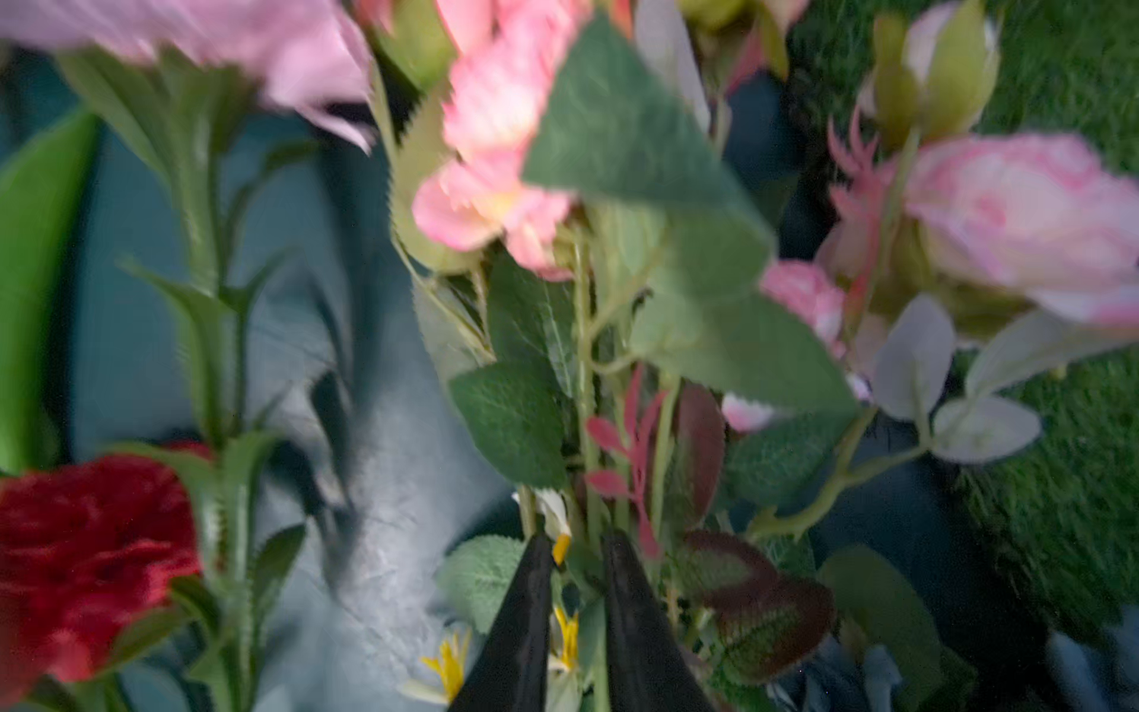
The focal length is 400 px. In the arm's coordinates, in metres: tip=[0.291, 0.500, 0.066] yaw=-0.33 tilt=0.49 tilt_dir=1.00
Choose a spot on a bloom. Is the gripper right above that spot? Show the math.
Bloom: at (96, 523)
Where the gripper would land: (567, 551)
Gap right in the image ≈ -0.110 m
Gap up in the image ≈ 0.010 m
Image right, in the arm's axes = (cos(yaw), sin(yaw)) = (cos(-0.33), sin(-0.33)) = (0.946, -0.324)
Image up, in the arm's axes = (-sin(yaw), cos(yaw)) = (0.324, 0.946)
Move = gap right * image right + gap up * image up = -0.110 * (0.946, -0.324) + 0.010 * (0.324, 0.946) = (-0.101, 0.045) m
New position = tip + move = (0.291, 0.500) + (-0.101, 0.045) = (0.190, 0.545) m
Length of the move = sqrt((-0.101)^2 + 0.045^2) = 0.111 m
Lined up (within 0.02 m)? 0.111 >= 0.02, so no
